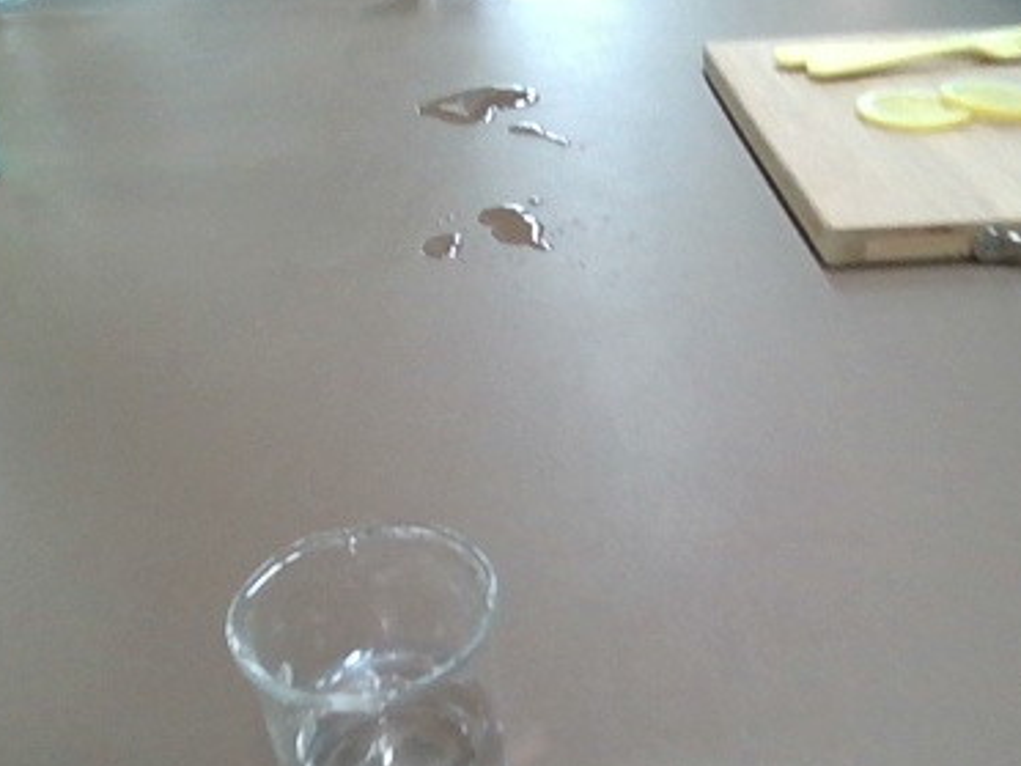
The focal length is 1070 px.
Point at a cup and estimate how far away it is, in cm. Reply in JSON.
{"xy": [360, 627], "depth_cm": 26.8}
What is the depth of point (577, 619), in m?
0.27
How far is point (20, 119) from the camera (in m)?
0.68
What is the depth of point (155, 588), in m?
0.29
